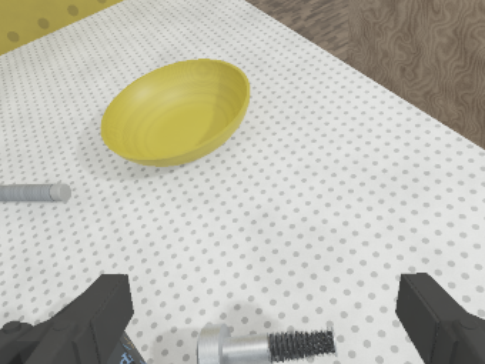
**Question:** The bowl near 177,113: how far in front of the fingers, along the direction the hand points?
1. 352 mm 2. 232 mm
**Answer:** 2.

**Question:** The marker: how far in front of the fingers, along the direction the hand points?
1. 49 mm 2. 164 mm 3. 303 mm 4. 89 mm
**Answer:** 2.

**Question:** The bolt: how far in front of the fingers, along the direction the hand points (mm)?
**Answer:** 20 mm.

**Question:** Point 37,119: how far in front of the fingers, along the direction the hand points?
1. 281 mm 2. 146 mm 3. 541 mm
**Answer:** 1.

